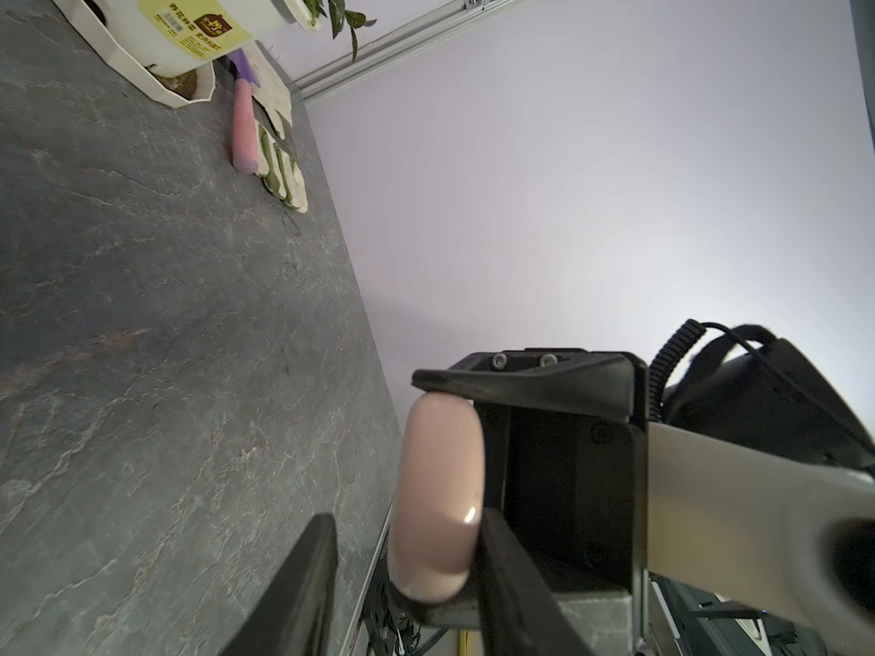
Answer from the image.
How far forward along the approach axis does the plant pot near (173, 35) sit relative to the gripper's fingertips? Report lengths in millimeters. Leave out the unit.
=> 269
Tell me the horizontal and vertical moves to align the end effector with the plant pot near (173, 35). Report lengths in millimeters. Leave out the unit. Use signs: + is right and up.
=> (-163, 144)
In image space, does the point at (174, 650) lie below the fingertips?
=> yes
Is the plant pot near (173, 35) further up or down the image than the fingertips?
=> up
